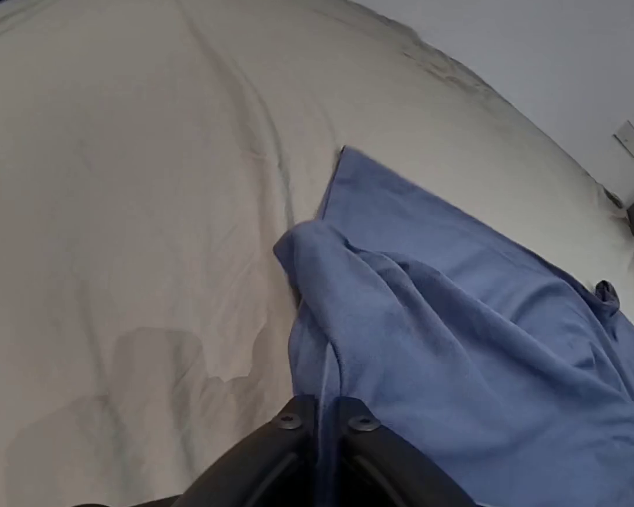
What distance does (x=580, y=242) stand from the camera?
1.778 feet

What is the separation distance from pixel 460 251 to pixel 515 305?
8.2 cm

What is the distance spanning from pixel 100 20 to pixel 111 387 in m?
0.518

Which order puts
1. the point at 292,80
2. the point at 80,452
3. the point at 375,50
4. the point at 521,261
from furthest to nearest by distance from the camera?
the point at 375,50
the point at 292,80
the point at 521,261
the point at 80,452

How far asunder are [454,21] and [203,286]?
120.3 cm

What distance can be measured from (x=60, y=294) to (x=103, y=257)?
38 mm

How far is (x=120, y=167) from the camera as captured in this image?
0.233 metres

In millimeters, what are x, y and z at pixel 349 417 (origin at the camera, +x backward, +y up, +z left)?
(-87, -47, -9)

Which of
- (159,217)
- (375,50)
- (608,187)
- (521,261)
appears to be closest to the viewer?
(159,217)

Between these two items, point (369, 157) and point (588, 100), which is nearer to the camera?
point (369, 157)

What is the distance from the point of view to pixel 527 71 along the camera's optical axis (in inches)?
36.27

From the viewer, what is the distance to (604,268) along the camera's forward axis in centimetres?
54.1

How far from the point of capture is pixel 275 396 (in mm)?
186

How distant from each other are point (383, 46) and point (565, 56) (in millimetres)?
748

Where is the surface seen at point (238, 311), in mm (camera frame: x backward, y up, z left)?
(-208, -37, 50)

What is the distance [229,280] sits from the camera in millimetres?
218

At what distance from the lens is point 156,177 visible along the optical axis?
24.1 cm

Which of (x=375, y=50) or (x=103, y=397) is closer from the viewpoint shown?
(x=103, y=397)

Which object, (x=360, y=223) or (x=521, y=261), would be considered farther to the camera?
(x=521, y=261)

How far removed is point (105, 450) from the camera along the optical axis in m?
0.133

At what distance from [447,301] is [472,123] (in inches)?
21.73

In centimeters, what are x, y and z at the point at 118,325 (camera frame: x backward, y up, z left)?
(-17.3, -4.2, 11.8)

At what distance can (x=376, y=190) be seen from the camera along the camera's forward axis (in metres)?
0.331
